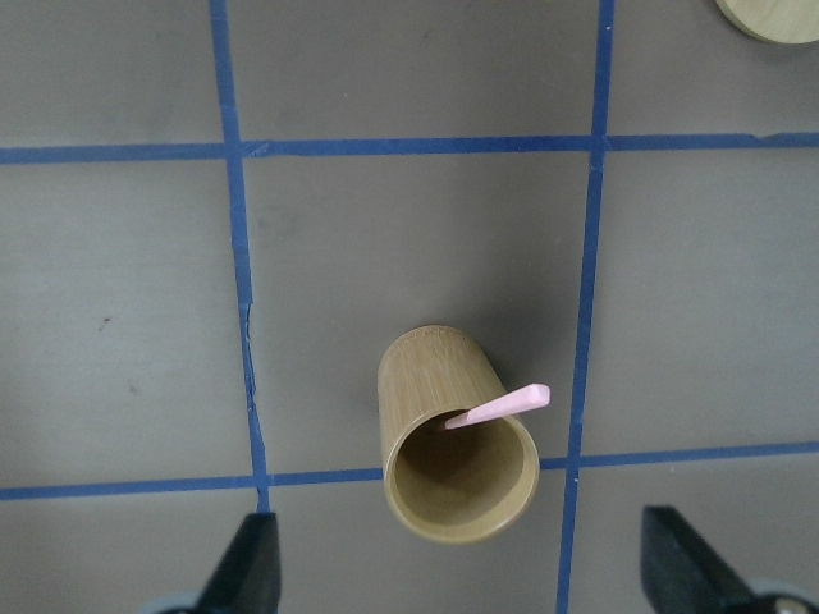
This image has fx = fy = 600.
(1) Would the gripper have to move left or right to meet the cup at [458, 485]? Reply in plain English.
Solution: Right for the cup.
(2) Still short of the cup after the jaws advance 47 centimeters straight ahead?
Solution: No.
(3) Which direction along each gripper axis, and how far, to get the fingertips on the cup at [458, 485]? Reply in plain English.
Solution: Shift 1.6 centimeters to the right, 7.2 centimeters down and 19.4 centimeters forward.
